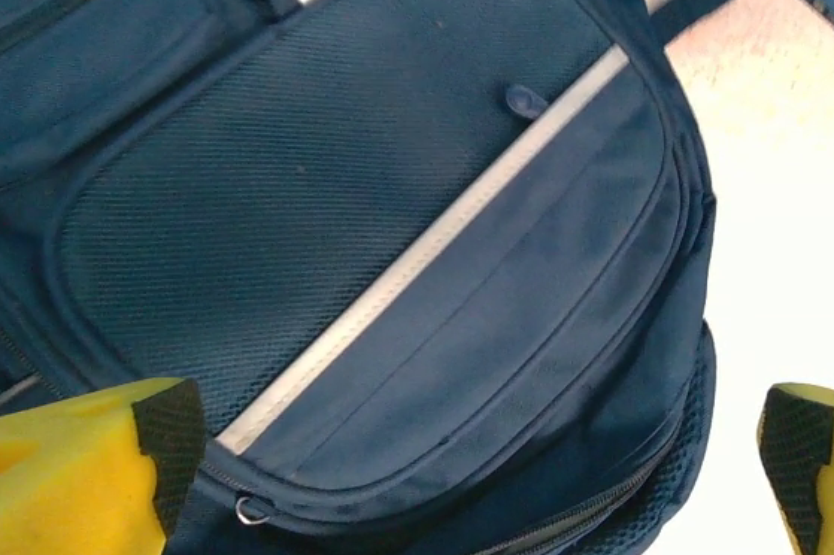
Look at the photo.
Left/right offset of the backpack near <439, 139> with respect to the end effector? Left 1.4 cm.
For this image, determine the depth of the backpack near <439, 139>. 23.9 cm.
